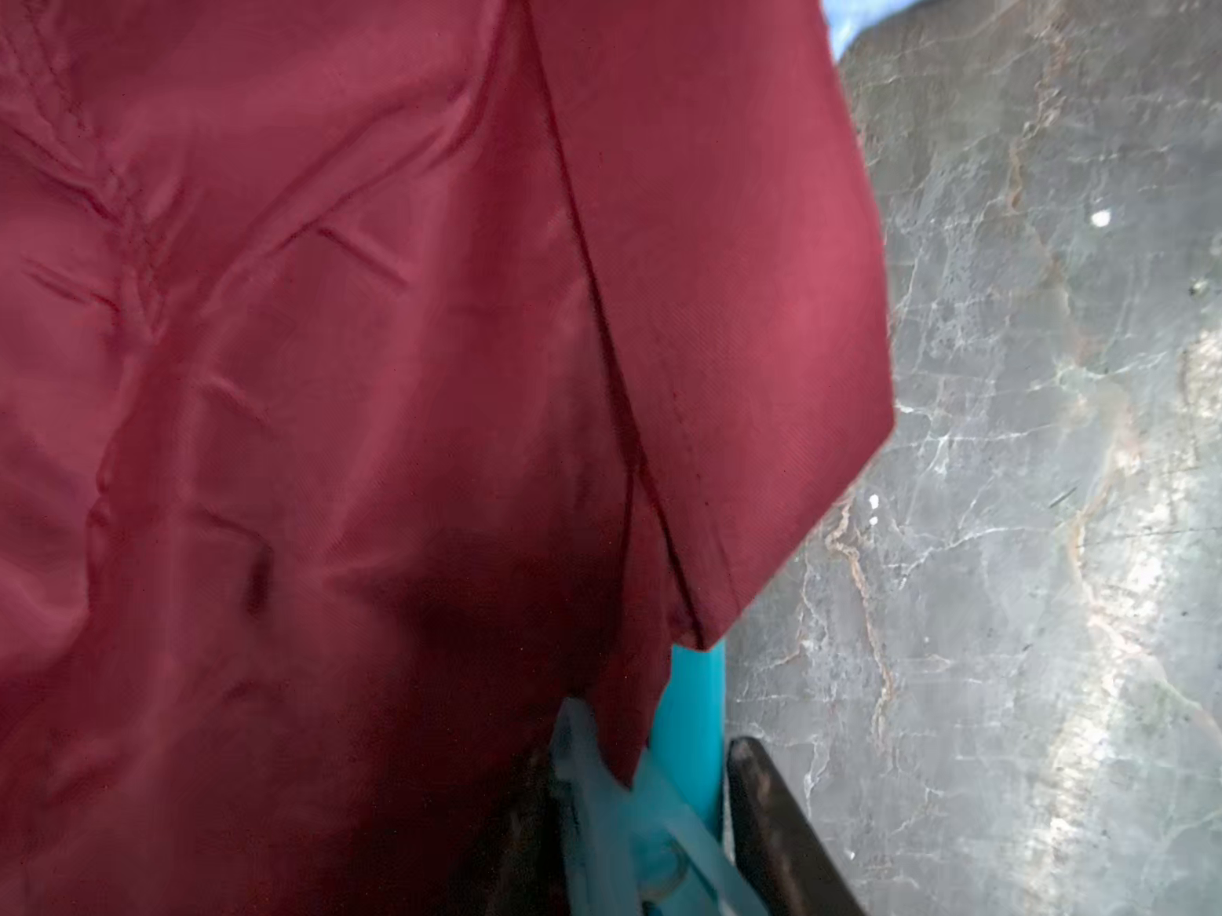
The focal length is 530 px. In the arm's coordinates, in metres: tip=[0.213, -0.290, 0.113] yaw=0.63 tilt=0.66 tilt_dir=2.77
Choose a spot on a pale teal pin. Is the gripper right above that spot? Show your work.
Pale teal pin: at (611, 825)
Where the gripper would land: (643, 766)
Offset right in the picture ≈ 0.005 m, after correcting for the viewing angle (in raw pixels, the point is left of the landing spot)
Offset up in the picture ≈ 0.003 m
Picture right, in the arm's axes = (cos(yaw), sin(yaw)) = (cos(0.63), sin(0.63)) = (0.808, 0.589)
Picture up, in the arm's axes = (-sin(yaw), cos(yaw)) = (-0.589, 0.808)
Move = offset right · picture right + offset up · picture up = 0.005 · (0.808, 0.589) + 0.003 · (-0.589, 0.808) = (0.002, 0.005) m
New position = tip + move = (0.213, -0.290) + (0.002, 0.005) = (0.215, -0.285) m
Length of the move = √(0.002² + 0.005²) = 0.005 m
Lined up (within 0.02 m)? 0.005 < 0.02, so yes
